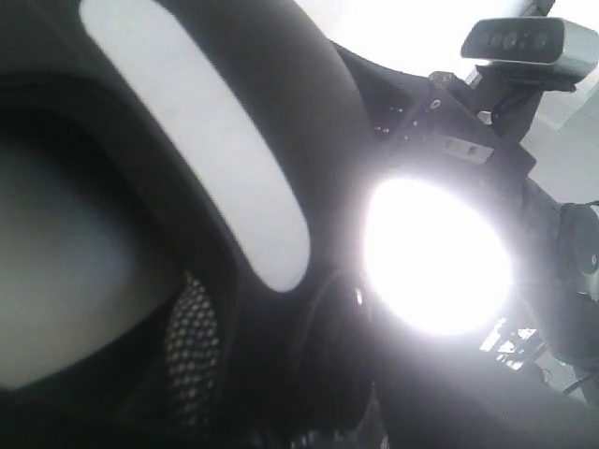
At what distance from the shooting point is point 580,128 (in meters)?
4.799

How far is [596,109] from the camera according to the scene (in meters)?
4.771

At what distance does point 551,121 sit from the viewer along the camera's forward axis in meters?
4.519

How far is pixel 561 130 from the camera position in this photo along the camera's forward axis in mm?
4767

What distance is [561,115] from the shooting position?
439.1 cm

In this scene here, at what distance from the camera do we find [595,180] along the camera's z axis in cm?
450.5
